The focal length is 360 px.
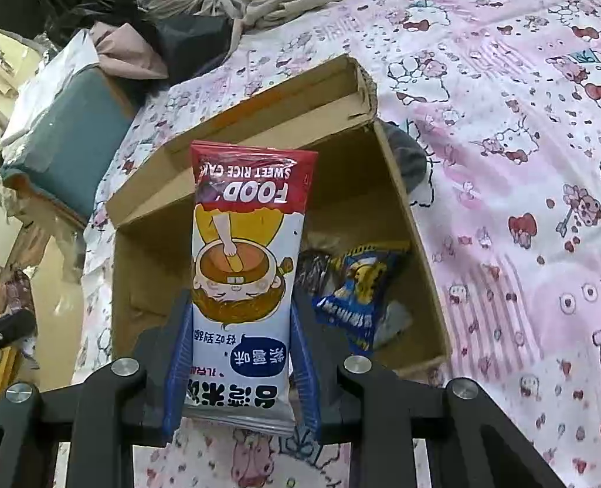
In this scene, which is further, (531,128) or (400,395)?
(531,128)

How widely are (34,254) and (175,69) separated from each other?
1849mm

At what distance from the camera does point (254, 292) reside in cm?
10.5

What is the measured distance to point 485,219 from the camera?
12.00 inches

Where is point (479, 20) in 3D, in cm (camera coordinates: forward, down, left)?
(45.3, -34.4, -31.1)

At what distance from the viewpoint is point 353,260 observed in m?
0.293

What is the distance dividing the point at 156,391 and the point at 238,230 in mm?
52

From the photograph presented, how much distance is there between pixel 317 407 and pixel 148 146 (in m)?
0.762

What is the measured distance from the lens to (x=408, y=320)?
0.975 ft

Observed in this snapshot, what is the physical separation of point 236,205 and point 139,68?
3.207ft

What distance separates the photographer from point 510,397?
223mm

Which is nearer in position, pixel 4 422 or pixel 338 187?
pixel 4 422

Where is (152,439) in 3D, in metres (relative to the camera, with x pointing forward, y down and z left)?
(0.063, 0.042, 0.029)

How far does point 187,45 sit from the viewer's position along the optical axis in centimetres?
82.7

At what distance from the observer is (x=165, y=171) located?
1.511 ft

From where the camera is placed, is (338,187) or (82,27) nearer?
(338,187)

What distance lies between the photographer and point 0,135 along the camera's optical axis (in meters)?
2.079
